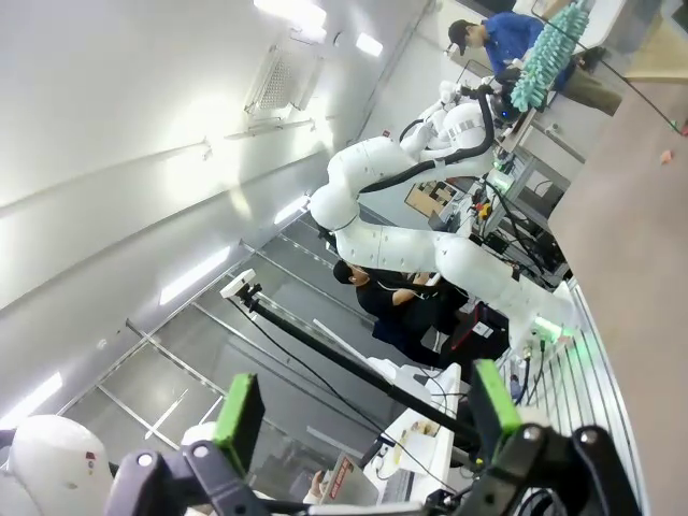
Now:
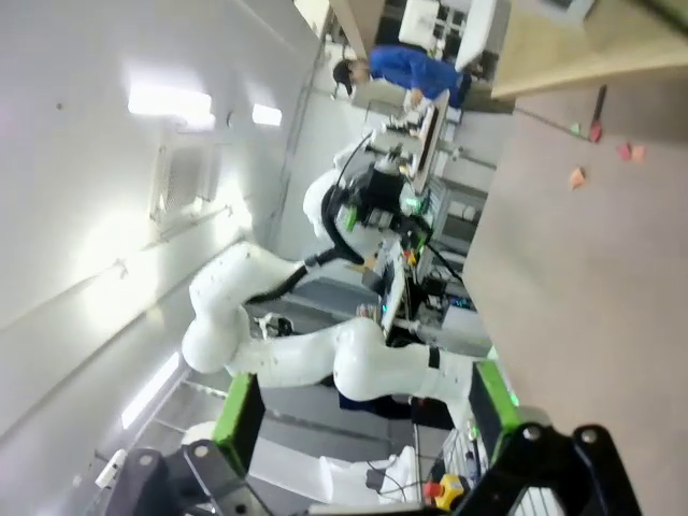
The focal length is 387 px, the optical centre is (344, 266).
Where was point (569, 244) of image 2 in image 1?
[653, 201]
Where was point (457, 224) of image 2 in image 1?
[530, 194]
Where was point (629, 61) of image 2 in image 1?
out of view
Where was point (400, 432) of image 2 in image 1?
hidden
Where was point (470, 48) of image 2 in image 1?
[589, 38]
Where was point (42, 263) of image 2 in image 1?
[138, 124]
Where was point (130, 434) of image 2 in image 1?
[165, 312]
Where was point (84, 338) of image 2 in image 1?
[156, 204]
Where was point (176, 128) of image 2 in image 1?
[290, 33]
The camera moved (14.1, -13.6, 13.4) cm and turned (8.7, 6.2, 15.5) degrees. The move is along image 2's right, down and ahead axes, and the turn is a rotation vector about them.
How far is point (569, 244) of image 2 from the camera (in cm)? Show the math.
Same point in image 1: (653, 201)
Lens distortion: too large to triangulate
Estimated depth ≈ 46.4 cm
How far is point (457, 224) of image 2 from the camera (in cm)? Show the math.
Same point in image 1: (530, 194)
Lens distortion: too large to triangulate
Estimated depth ≈ 264.7 cm
